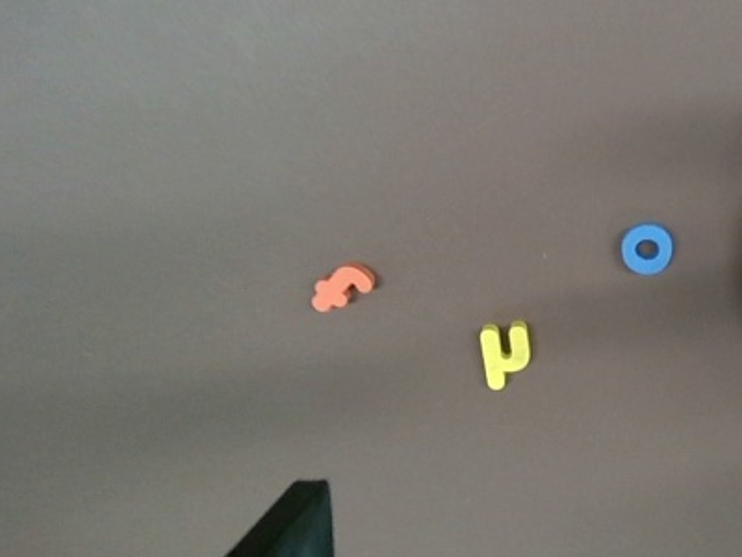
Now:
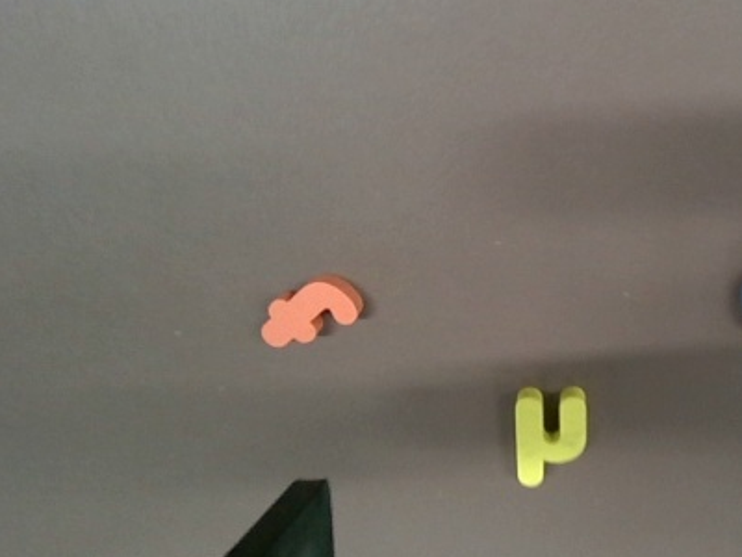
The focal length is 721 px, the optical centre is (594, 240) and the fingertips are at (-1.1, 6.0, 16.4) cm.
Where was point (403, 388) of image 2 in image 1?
[406, 332]
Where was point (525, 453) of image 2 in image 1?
[491, 367]
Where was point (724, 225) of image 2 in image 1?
[604, 199]
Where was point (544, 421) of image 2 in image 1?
[500, 344]
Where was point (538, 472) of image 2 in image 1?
[501, 379]
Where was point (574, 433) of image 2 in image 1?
[521, 351]
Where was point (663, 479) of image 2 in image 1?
[586, 378]
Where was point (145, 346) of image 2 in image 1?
[238, 320]
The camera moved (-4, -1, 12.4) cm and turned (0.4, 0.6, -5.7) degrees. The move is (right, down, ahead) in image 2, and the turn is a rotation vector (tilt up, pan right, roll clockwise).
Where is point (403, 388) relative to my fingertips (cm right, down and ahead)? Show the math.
Same point in image 1: (406, 332)
Lens distortion: small
With the camera's turn undone = (406, 332) rotated by (-0.4, -0.6, 5.7) degrees = (389, 318)
Shift in y = 318 − 388 = -70 px
Pixels from centre = 318 − 240 = 78 px
Depth = (focal length × move down − pixels from centre × move ahead) ÷ shift = (721 × (-1) − 78 × 12.4) ÷ (-70) = (-721 − 967.2) ÷ (-70) = -1688.2 ÷ (-70) = 24.1 cm
Right of the camera = (x − centre x) × depth ÷ focal length = (403 − 594) × 24.1 ÷ 721 = -6.4 cm
Down from the camera = (y − centre y) × depth ÷ focal length = (388 − 240) × 24.1 ÷ 721 = 4.9 cm
Offset = (right, down, depth) − fingertips = (-6.4, 4.9, 24.1) − (-1.1, 6.0, 16.4) = (-5.3, -1.1, 7.7) cm
Between the fingers? no
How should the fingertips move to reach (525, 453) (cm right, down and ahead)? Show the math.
Same point in image 1: (491, 367)
Lens distortion: small
With the camera's turn undone = (491, 367) rotated by (-0.4, -0.6, 5.7) degrees = (471, 361)
Shift in y = 361 − 453 = -92 px
Pixels from centre = 361 − 240 = 121 px
Depth = (focal length × move down − pixels from centre × move ahead) ÷ shift = (721 × (-1) − 121 × 12.4) ÷ (-92) = (-721 − 1500.4) ÷ (-92) = -2221.4 ÷ (-92) = 24.1 cm
Right of the camera = (x − centre x) × depth ÷ focal length = (525 − 594) × 24.1 ÷ 721 = -2.3 cm
Down from the camera = (y − centre y) × depth ÷ focal length = (453 − 240) × 24.1 ÷ 721 = 7.1 cm
Offset = (right, down, depth) − fingertips = (-2.3, 7.1, 24.1) − (-1.1, 6.0, 16.4) = (-1.2, 1.1, 7.7) cm
Between the fingers? no
